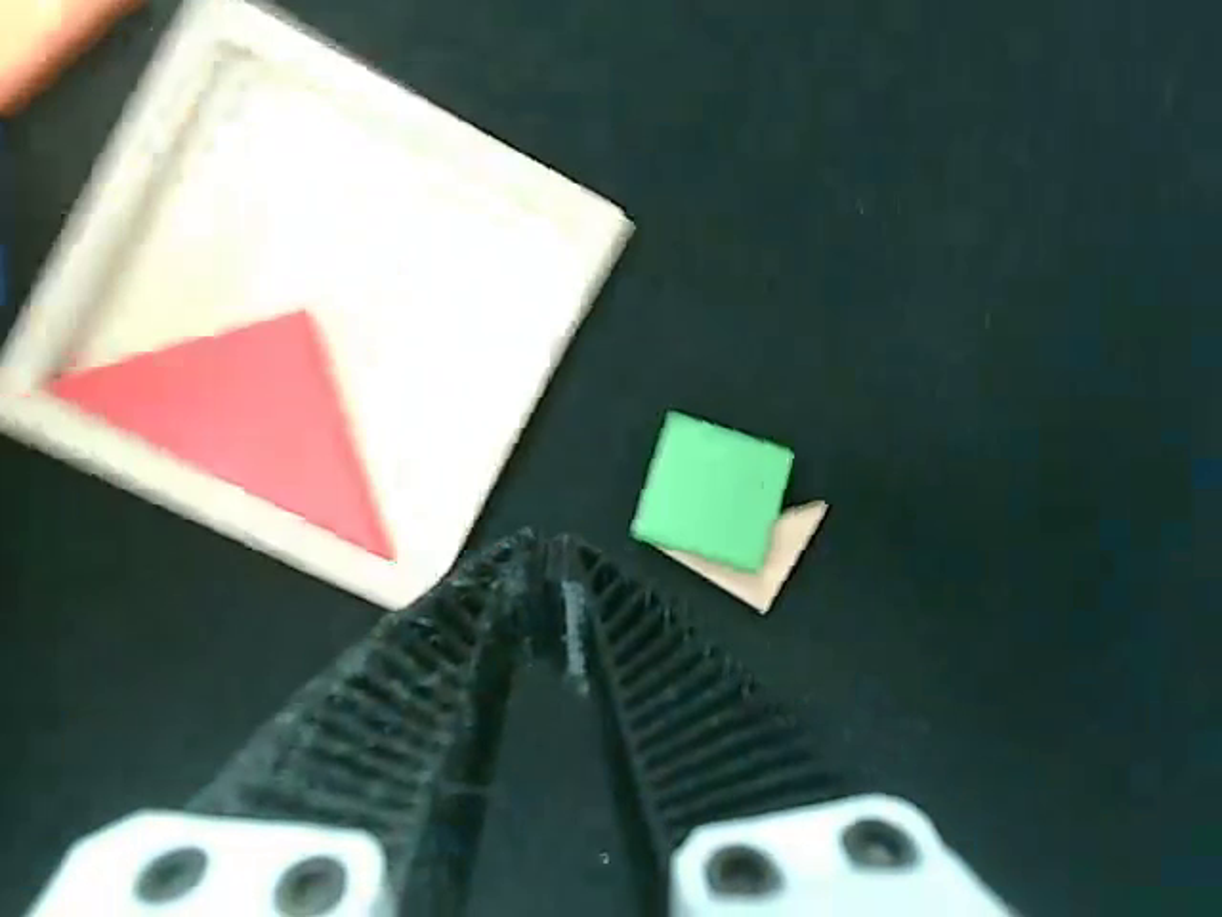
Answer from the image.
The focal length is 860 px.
Width-wise, the green square at x=715, y=482 comes in at 3.7cm.
Relative to the camera, the green square at x=715, y=482 sits at a depth of 22.3cm.
The straight-line distance between the red triangle at x=243, y=402 and the tan triangle at x=757, y=587 is 14.3cm.
